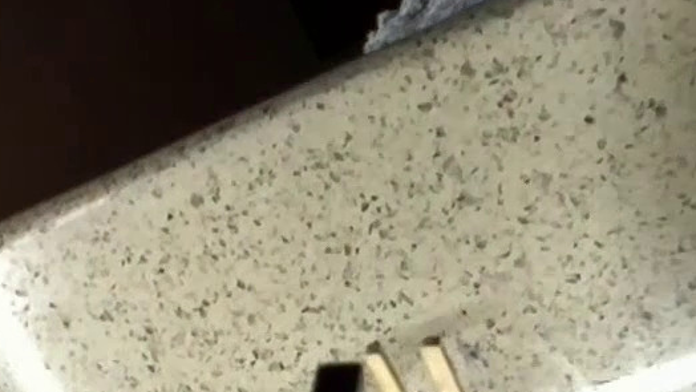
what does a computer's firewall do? blocks unwanted network traffic
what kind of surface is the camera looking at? a pale speckled countertop
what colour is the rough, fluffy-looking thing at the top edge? it's grey.
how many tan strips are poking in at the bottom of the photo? there are two tan strips.
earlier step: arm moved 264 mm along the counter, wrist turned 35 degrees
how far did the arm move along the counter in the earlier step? 264 mm
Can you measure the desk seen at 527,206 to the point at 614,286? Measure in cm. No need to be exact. Approx. 5 cm
